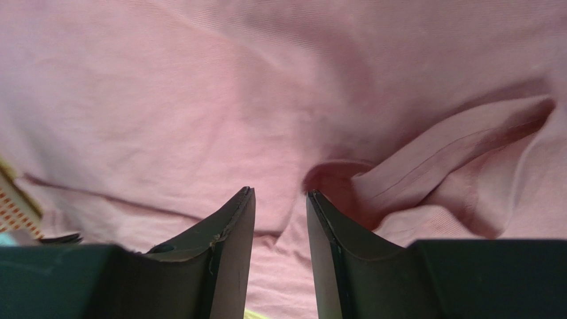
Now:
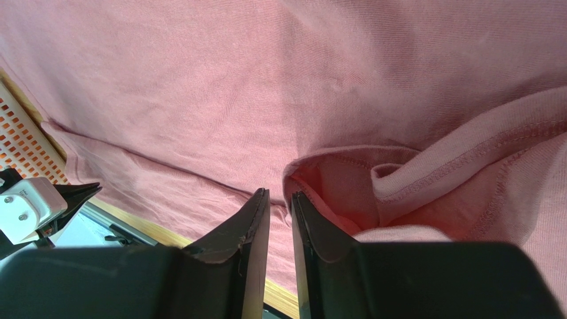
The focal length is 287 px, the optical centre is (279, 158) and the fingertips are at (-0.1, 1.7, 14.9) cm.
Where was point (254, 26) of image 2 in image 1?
[229, 69]
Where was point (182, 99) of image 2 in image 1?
[163, 142]
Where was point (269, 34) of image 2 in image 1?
[242, 75]
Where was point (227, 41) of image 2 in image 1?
[204, 84]
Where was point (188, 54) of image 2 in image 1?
[168, 98]
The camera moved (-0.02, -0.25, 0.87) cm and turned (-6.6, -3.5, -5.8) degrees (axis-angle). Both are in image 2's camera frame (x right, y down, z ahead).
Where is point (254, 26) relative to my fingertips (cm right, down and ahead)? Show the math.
Match in image 1: (229, 69)
Lens distortion: small
With the camera's turn undone = (229, 69) rotated by (6.6, 3.5, 5.8) degrees = (256, 28)
Disparity in x = 256 − 254 = 2 px, too small to triangulate
Estimated depth ≈ 14.5 cm
Right of the camera = (x − centre x) × depth ÷ focal length = (254 − 279) × 14.5 ÷ 287 = -1.3 cm
Down from the camera = (y − centre y) × depth ÷ focal length = (26 − 158) × 14.5 ÷ 287 = -6.7 cm
From the fingertips = (right, down, depth) − fingertips = (-1.3, -6.7, 14.5) − (-0.1, 1.7, 14.9) = (-1.2, -8.4, -0.4) cm
If I closed now, would that point be between the fingertips? no
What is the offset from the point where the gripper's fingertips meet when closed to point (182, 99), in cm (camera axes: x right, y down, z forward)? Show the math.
Match in image 1: (163, 142)
Lens distortion: small
With the camera's turn undone = (163, 142) rotated by (6.6, 3.5, 5.8) degrees = (185, 98)
Disparity in x = 185 − 182 = 3 px, too small to triangulate
Estimated depth ≈ 21.5 cm
Right of the camera = (x − centre x) × depth ÷ focal length = (182 − 279) × 21.5 ÷ 287 = -7.3 cm
Down from the camera = (y − centre y) × depth ÷ focal length = (99 − 158) × 21.5 ÷ 287 = -4.4 cm
From the fingertips = (right, down, depth) − fingertips = (-7.3, -4.4, 21.5) − (-0.1, 1.7, 14.9) = (-7.2, -6.1, 6.6) cm
If I closed now, would that point be between the fingertips? no
